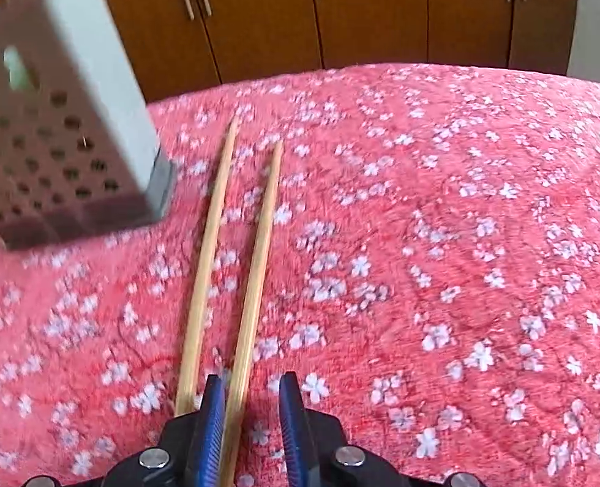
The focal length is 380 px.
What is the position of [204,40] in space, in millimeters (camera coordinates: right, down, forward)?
(-301, -709, 1135)

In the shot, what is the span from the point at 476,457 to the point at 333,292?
0.09 m

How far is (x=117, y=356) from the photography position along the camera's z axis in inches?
5.54

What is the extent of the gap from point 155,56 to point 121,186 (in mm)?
1225

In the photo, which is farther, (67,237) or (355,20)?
(355,20)

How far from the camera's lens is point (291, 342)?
14.1 centimetres

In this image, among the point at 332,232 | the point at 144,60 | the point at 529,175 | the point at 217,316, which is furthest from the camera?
the point at 144,60

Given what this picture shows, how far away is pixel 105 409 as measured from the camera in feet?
0.41

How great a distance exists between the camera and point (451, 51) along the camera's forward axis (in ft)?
4.09

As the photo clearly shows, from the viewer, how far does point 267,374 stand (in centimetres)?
13.3

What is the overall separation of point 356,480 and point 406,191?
0.498 ft

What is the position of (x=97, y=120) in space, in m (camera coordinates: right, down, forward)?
(-0.087, -0.058, 0.144)

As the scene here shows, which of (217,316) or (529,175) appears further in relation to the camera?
(529,175)

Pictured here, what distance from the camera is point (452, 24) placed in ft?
3.79

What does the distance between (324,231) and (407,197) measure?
4.9 cm

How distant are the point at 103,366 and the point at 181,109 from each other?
21.6 cm

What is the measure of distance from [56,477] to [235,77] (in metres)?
1.36

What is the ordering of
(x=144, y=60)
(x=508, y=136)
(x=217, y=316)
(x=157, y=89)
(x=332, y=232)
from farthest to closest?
(x=157, y=89) → (x=144, y=60) → (x=508, y=136) → (x=332, y=232) → (x=217, y=316)

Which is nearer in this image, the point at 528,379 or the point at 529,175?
the point at 528,379

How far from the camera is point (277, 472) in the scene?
10.8 centimetres

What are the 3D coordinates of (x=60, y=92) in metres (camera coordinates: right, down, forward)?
(-0.098, -0.068, 0.128)

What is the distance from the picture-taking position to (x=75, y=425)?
12.0 centimetres

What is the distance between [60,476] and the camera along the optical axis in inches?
4.13
